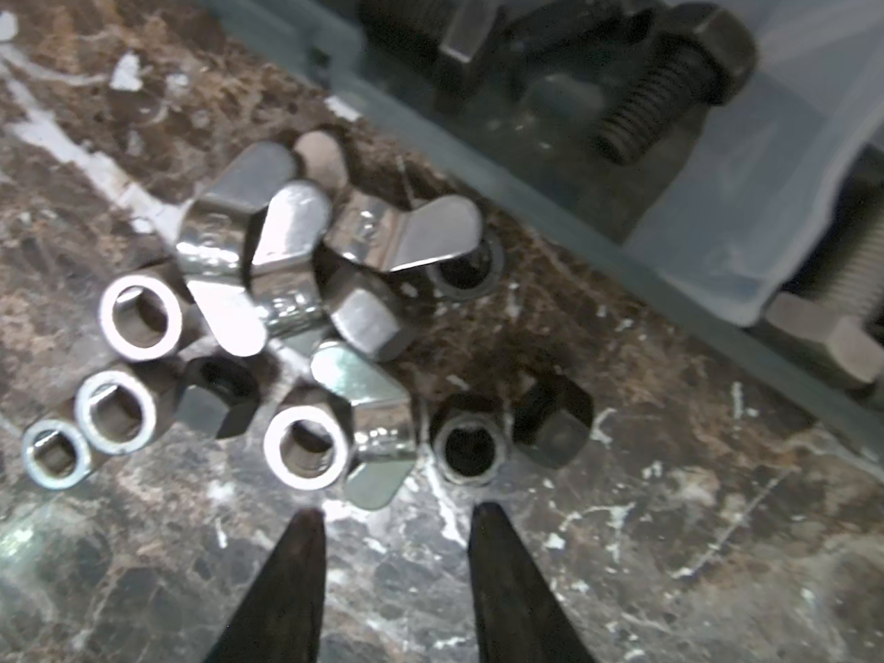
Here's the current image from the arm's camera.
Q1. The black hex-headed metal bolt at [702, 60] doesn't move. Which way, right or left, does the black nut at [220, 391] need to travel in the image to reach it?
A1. right

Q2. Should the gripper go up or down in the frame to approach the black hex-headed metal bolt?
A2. up

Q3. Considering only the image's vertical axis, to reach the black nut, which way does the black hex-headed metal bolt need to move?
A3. down

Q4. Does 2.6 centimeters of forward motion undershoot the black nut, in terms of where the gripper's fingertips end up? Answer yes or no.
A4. yes

